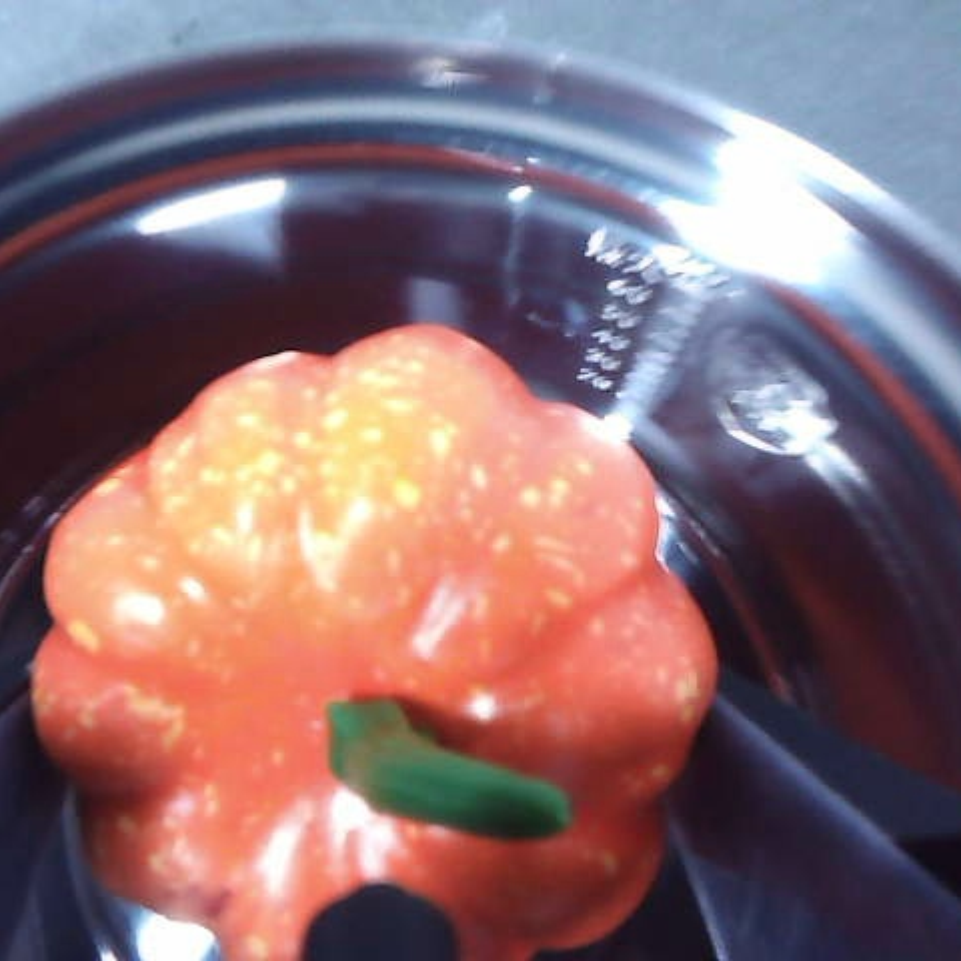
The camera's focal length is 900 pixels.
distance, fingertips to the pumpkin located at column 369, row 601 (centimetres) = 4.9
